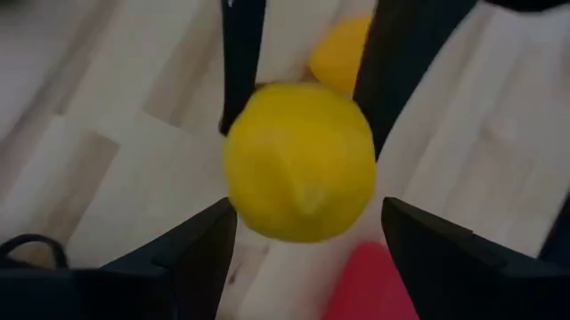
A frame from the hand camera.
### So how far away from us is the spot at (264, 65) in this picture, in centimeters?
22.8 centimeters

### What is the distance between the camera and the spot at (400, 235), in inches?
3.7 inches

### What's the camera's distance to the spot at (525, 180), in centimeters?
31.5 centimeters

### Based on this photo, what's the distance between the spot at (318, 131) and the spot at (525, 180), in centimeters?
34.8 centimeters

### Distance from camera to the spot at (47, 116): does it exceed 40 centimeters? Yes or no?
no

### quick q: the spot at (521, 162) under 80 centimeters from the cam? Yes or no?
yes

